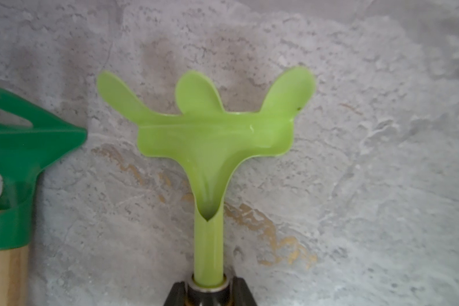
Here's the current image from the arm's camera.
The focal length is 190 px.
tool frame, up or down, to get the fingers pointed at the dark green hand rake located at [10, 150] up
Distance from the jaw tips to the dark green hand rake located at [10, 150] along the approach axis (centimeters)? ~3.6 centimeters
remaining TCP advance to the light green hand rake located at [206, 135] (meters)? ~0.027 meters
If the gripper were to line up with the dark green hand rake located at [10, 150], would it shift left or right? left
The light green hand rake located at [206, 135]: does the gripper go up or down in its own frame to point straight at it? up
